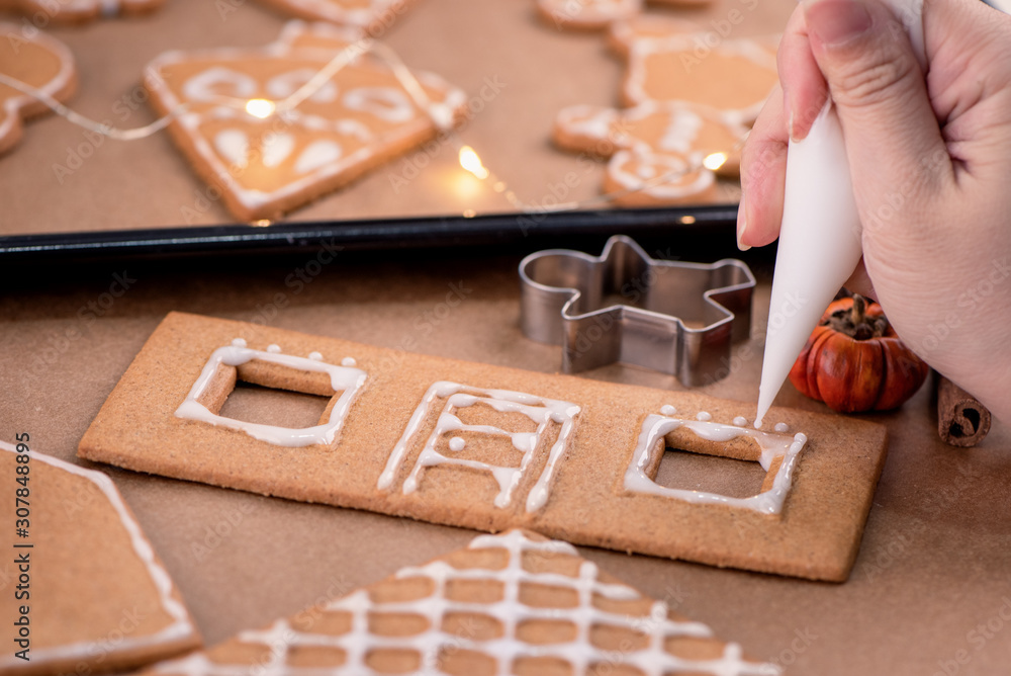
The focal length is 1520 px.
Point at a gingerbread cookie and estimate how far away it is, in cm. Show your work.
Pixel: (496, 446)
Edge pixels: (114, 392), (866, 501)
Apparent size = sqrt((866 - 114)^2 + (501 - 392)^2) = 760 px
Actual size: about 16.3 cm
Distance = focal length * actual size / apparent size = 1520 * 16.3 / 760 = 32.6 cm
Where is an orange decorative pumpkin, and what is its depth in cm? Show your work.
Pixel: (857, 360)
Edge pixels: (806, 344), (924, 379)
Apparent size = sqrt((924 - 806)^2 + (379 - 344)^2) = 123 px
Actual size: about 2.8 cm
Distance = focal length * actual size / apparent size = 1520 * 2.8 / 123 = 34.6 cm
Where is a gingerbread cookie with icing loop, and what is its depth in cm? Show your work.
Pixel: (296, 133)
Edge pixels: (160, 111), (463, 108)
Apparent size = sqrt((463 - 160)^2 + (111 - 108)^2) = 303 px
Actual size: about 8.7 cm
Distance = focal length * actual size / apparent size = 1520 * 8.7 / 303 = 43.6 cm
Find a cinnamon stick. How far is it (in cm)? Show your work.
Pixel: (959, 415)
Edge pixels: (938, 374), (975, 444)
Apparent size = sqrt((975 - 938)^2 + (444 - 374)^2) = 79 px
Actual size: about 1.7 cm
Distance = focal length * actual size / apparent size = 1520 * 1.7 / 79 = 32.7 cm
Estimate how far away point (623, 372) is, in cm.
36.1
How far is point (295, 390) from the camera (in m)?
0.35
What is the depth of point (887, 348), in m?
0.34
